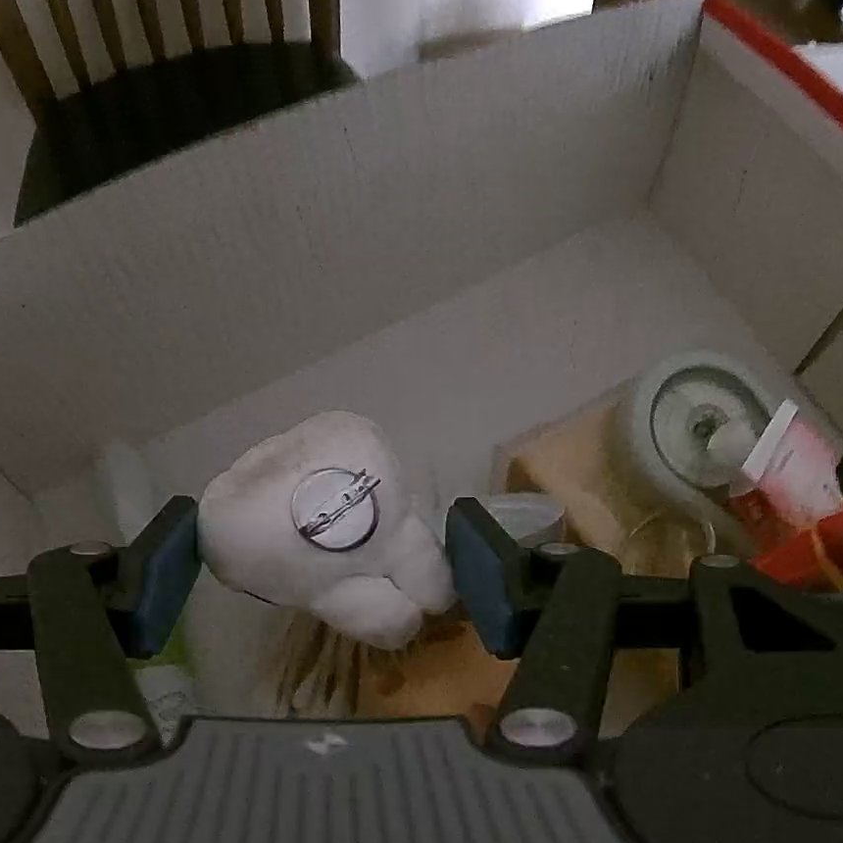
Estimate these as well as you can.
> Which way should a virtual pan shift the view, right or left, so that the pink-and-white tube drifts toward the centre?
right
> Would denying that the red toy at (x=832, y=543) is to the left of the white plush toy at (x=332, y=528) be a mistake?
no
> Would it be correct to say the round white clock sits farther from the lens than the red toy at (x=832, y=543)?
yes
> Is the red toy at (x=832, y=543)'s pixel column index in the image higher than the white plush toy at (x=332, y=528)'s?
yes
